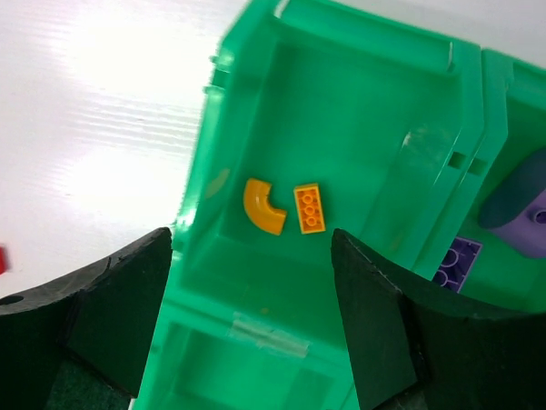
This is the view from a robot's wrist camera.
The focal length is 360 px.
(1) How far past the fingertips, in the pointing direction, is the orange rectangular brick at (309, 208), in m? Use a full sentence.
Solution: The fingertips would draw level with the orange rectangular brick at (309, 208) after a forward move of 0.070 meters.
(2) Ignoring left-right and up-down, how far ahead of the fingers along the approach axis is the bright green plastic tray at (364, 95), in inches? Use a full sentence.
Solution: The bright green plastic tray at (364, 95) lies ahead of the gripper tips, along the gripper axis, by 4.4 inches.
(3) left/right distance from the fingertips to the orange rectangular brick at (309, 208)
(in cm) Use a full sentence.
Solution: Lining my fingers up with the orange rectangular brick at (309, 208) takes a sideways move of 3.7 centimeters right.
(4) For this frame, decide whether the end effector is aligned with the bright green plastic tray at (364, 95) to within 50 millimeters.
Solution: nope
